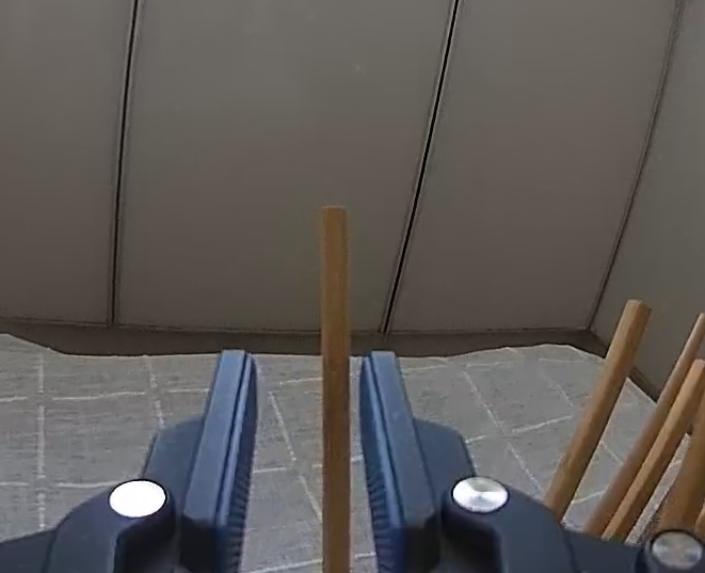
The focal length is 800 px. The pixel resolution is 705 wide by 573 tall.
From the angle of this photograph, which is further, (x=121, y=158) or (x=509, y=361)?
(x=121, y=158)

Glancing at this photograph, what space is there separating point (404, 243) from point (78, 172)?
449 millimetres

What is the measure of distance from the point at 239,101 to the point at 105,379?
455mm

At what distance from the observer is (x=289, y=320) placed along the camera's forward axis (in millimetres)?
929

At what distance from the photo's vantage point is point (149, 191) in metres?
0.78

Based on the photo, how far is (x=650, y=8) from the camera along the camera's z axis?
2.819 feet

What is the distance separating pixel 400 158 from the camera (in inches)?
33.74

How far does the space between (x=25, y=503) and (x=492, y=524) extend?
30.2cm

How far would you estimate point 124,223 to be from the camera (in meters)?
0.79

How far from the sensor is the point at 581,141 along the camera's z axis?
93.2 centimetres

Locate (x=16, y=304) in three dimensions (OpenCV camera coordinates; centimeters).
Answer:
(-44.2, 3.3, 79.6)

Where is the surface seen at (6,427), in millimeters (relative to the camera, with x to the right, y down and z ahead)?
(-196, 86, 338)

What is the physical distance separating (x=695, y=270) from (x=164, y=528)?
971 mm

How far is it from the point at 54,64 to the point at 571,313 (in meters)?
0.89

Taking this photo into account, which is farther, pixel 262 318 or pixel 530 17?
pixel 262 318

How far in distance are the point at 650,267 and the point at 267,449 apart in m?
0.80

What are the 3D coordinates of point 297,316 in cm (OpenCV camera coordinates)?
(-7.8, 4.2, 92.9)

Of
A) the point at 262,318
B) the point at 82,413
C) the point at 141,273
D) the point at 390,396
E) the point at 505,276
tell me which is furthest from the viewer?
the point at 505,276

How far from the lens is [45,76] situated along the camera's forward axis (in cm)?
67.1

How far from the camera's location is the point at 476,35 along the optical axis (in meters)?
0.80

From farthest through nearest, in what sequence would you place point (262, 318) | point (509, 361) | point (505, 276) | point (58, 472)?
point (505, 276), point (262, 318), point (509, 361), point (58, 472)

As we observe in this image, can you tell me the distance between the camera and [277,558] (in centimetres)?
31.2
